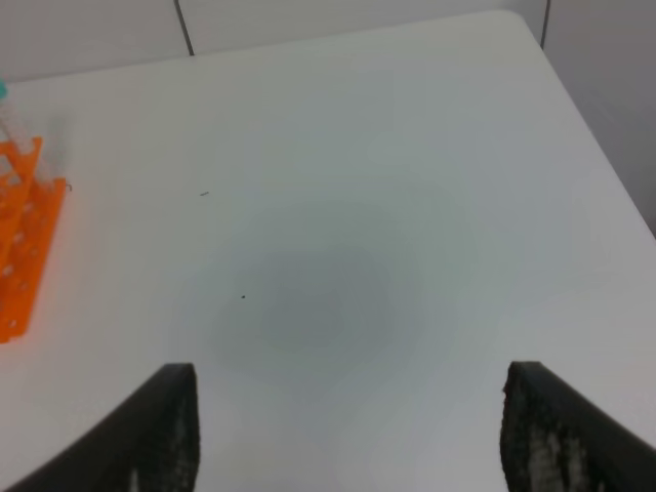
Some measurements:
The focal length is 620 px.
Input: Which one is less deep in the scene, pixel (502,181) or pixel (95,41)?
Output: Pretty sure it's pixel (502,181).
Input: What's the depth of the white table seen at (360,205) in this frame?
Output: It's roughly 0.51 m from the lens.
Input: How far off is pixel (45,204) from whoever took this picture?
Output: Depth: 0.53 m.
Input: What's the distance to pixel (284,85) from the camera position?
Output: 0.63 m.
Input: How far away from the viewer does pixel (379,264) sit?
Output: 0.47 m, roughly.
Input: Which is farther away in this picture, pixel (298,320) or pixel (37,413)?
Output: It's pixel (298,320).
